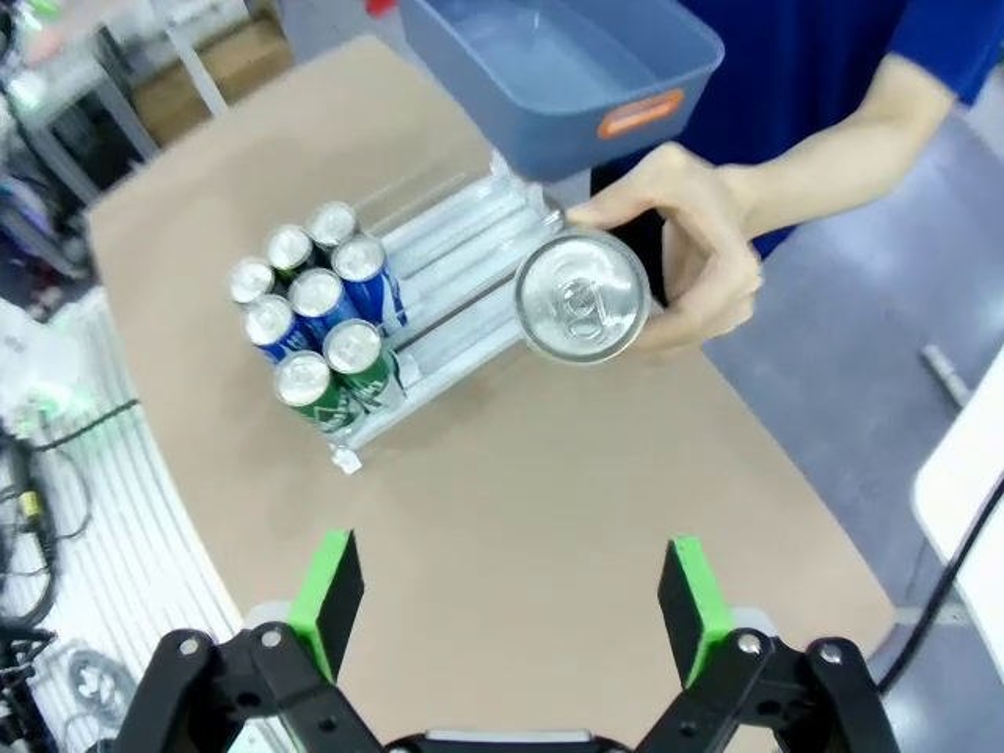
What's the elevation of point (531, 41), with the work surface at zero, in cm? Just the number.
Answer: 23.4
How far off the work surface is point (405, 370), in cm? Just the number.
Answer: 4.5
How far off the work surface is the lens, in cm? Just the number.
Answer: 57.8
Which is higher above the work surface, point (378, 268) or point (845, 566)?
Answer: point (378, 268)
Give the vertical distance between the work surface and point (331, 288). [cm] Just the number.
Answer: 13.8
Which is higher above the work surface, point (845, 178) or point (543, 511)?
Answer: point (845, 178)
